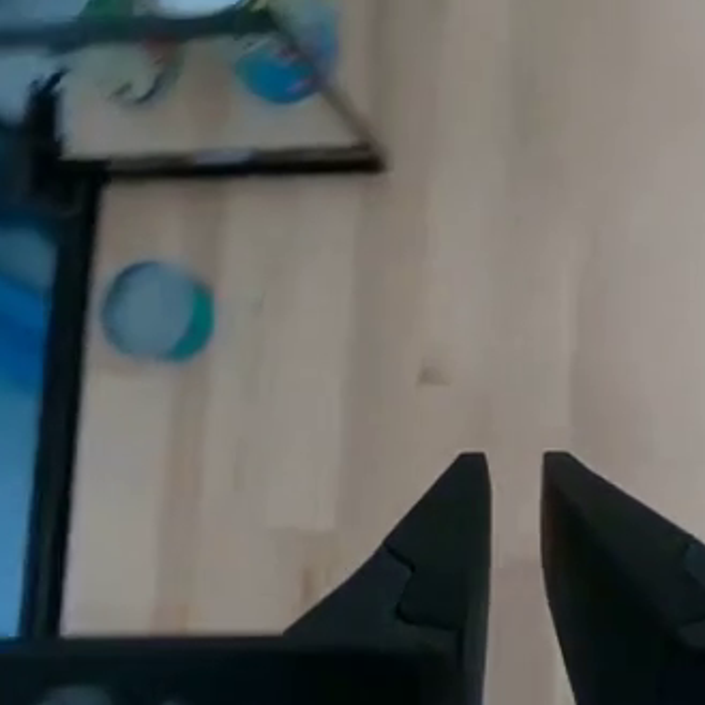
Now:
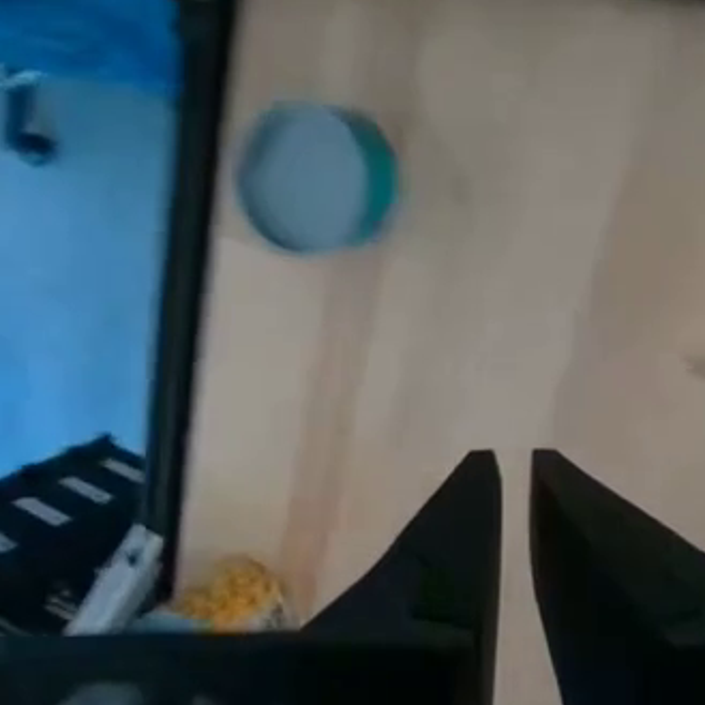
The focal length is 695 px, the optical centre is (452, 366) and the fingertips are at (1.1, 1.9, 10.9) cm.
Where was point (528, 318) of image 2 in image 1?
[312, 374]
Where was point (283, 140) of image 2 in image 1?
[134, 283]
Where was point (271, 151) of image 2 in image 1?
[125, 292]
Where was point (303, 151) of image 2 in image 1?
[148, 289]
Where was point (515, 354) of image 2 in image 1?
[308, 401]
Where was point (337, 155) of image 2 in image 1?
[171, 287]
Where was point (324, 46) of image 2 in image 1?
[158, 232]
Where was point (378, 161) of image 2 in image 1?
[199, 291]
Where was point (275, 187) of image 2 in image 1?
[128, 316]
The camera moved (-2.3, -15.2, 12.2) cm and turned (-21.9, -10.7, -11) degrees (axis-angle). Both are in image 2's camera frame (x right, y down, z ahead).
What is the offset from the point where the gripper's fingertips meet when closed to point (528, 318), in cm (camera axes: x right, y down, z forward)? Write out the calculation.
In image 1: (312, 374)
Lens distortion: small
Corrected for the turn = (312, 374) rotated by (21.9, 10.7, 11) degrees = (467, 83)
Shift in y = 83 - 318 = -235 px
Pixels from centre = 83 - 366 = -283 px
Depth = (focal length * move down - pixels from centre * move ahead) / shift = (695 * (-15.2) - (-283) * 12.2) / (-235) = (-10564 - (-3452.6)) / (-235) = -7111.4 / (-235) = 30.3 cm
Right of the camera = (x - centre x) * depth / focal length = (528 - 452) * 30.3 / 695 = 3.3 cm
Down from the camera = (y - centre y) * depth / focal length = (318 - 366) * 30.3 / 695 = -2.1 cm
Offset = (right, down, depth) - fingertips = (3.3, -2.1, 30.3) - (1.1, 1.9, 10.9) = (2.2, -4.0, 19.4) cm
Between the fingers? no
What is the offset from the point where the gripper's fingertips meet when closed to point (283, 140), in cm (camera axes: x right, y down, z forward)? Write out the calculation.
In image 1: (134, 283)
Lens distortion: small
Corrected for the turn = (134, 283) rotated by (21.9, 10.7, 11) degrees = (297, -52)
Shift in y = -52 - 140 = -192 px
Pixels from centre = -52 - 366 = -418 px
Depth = (focal length * move down - pixels from centre * move ahead) / shift = (695 * (-15.2) - (-418) * 12.2) / (-192) = (-10564 - (-5099.6)) / (-192) = -5464.4 / (-192) = 28.5 cm
Right of the camera = (x - centre x) * depth / focal length = (283 - 452) * 28.5 / 695 = -6.9 cm
Down from the camera = (y - centre y) * depth / focal length = (140 - 366) * 28.5 / 695 = -9.3 cm
Offset = (right, down, depth) - fingertips = (-6.9, -9.3, 28.5) - (1.1, 1.9, 10.9) = (-8.0, -11.2, 17.6) cm
Between the fingers? no
